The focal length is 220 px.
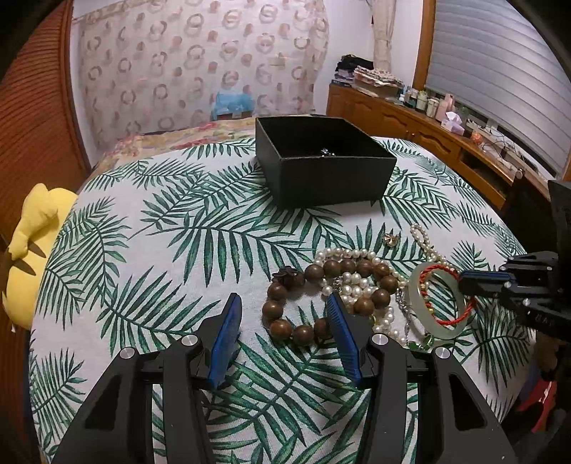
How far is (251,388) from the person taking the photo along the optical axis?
10.8cm

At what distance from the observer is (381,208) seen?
0.748 ft

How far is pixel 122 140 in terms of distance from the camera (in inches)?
38.89

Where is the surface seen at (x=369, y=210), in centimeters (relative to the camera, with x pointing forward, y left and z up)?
(22.4, -9.2, 3.6)

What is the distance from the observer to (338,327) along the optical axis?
95 millimetres

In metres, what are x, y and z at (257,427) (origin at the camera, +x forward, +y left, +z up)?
(0.091, 0.016, -0.105)

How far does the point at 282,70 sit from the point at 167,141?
1.306 m

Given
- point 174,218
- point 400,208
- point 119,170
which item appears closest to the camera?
point 174,218

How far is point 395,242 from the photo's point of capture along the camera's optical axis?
0.627 feet

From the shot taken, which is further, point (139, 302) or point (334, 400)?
point (139, 302)

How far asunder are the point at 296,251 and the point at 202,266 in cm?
7.6

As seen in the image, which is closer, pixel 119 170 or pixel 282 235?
pixel 282 235

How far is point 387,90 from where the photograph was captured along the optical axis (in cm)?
129.6

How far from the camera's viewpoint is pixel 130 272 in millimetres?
151

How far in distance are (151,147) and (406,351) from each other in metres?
1.338

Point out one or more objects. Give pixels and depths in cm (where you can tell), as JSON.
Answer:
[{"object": "pale jade bangle", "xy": [416, 303]}, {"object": "yellow plush toy", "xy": [32, 246]}, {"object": "red cord bracelet", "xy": [451, 322]}, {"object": "brown wooden bead bracelet", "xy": [324, 283]}, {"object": "open black box", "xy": [321, 167], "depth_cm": 18.3}, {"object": "wooden sideboard", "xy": [428, 135], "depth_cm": 104.6}]

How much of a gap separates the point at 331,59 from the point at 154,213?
2347 millimetres

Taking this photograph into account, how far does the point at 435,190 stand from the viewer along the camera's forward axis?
0.275 metres
